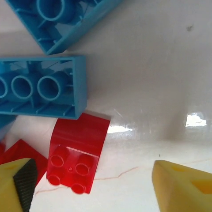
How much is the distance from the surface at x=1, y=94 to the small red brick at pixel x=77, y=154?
5.7 centimeters.
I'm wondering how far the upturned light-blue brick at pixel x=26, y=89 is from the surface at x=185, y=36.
8.9 centimeters.
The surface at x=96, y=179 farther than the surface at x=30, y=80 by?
4.3 centimeters.
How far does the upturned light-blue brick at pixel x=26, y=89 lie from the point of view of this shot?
9.6 centimeters.
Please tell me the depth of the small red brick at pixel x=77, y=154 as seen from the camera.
10.2 centimeters.
